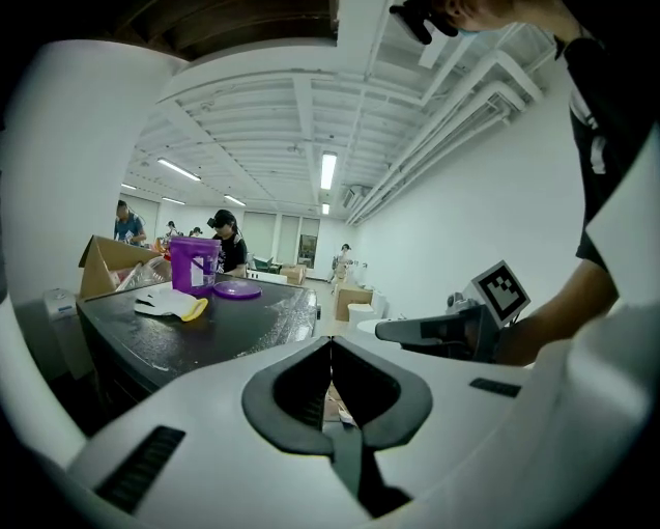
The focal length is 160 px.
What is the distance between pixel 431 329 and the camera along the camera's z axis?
0.15 m

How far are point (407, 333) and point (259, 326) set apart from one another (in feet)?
0.94

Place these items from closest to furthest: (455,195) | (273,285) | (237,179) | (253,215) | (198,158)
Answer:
(273,285), (455,195), (198,158), (237,179), (253,215)

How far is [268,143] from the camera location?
2050 mm

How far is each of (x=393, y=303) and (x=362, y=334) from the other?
3.130 feet

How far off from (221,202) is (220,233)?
13.294 feet

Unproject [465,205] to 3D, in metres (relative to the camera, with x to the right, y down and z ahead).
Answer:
(1.313, -0.564, 1.189)

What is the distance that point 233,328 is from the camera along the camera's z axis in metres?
0.27

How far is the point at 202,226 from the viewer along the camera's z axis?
4.09 metres

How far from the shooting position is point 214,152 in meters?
2.15

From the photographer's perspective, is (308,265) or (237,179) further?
(308,265)

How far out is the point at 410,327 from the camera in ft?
0.52

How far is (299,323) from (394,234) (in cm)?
283.9

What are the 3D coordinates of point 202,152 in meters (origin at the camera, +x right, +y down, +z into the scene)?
(-2.395, -2.095, 2.079)

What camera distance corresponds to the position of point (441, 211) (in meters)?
1.54

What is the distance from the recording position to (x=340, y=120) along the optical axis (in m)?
1.51

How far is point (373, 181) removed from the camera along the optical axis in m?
2.99

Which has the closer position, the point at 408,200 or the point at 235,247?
the point at 235,247

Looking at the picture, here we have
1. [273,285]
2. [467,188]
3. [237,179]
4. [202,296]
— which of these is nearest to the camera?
[202,296]

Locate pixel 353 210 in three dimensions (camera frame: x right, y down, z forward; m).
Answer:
(0.665, -1.521, 4.218)

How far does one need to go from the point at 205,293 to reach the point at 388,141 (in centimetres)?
248.7

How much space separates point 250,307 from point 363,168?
3.00m

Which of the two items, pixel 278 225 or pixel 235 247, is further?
pixel 278 225
